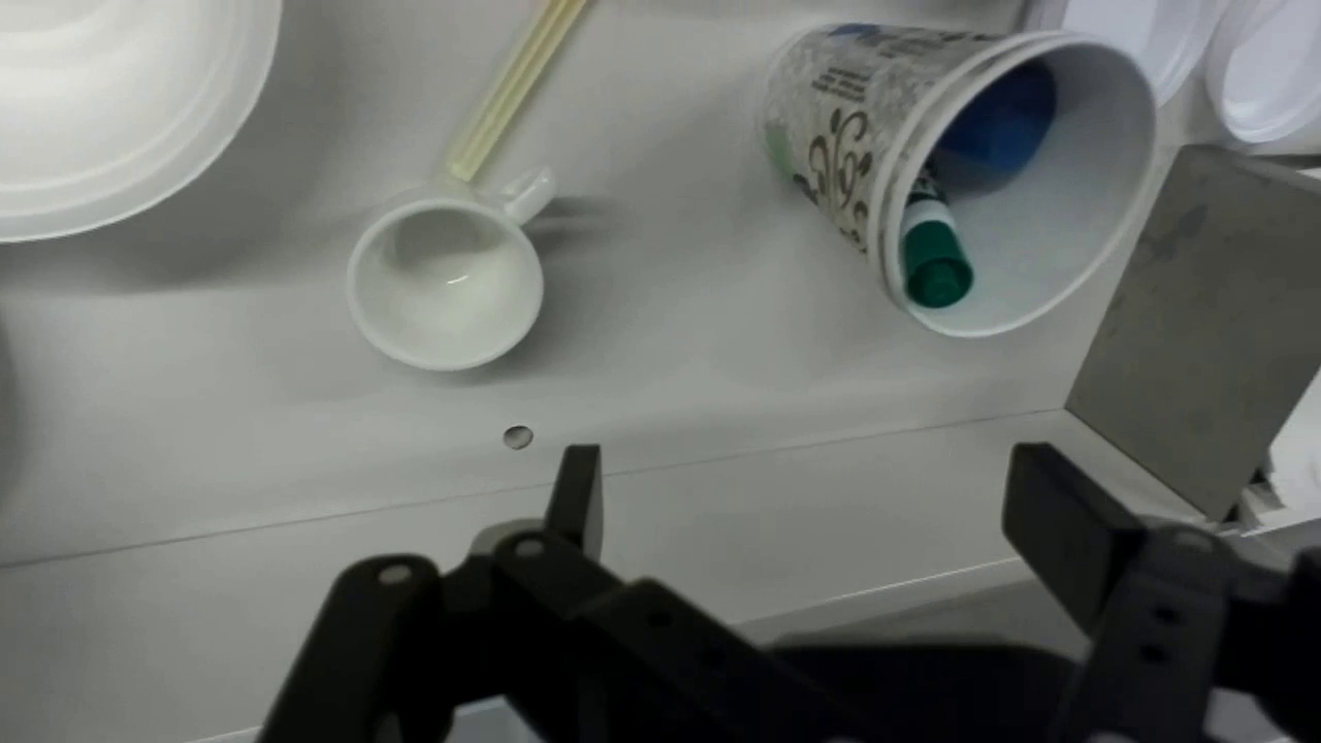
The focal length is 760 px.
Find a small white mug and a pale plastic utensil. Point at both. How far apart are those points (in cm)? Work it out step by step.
Small white mug: at (442, 264), depth ≈ 27.8 cm
Pale plastic utensil: at (479, 135), depth ≈ 27.0 cm
Gap across the image ≈ 4.8 cm
Depth gap = 27.8 - 27.0 = 0.8 cm
Total distance = √(gap across the image² + depth gap²) = √(4.8² + 0.8²) = 4.9 cm
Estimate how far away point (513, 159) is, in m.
0.280
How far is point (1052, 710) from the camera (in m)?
0.084
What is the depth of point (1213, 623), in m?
0.090
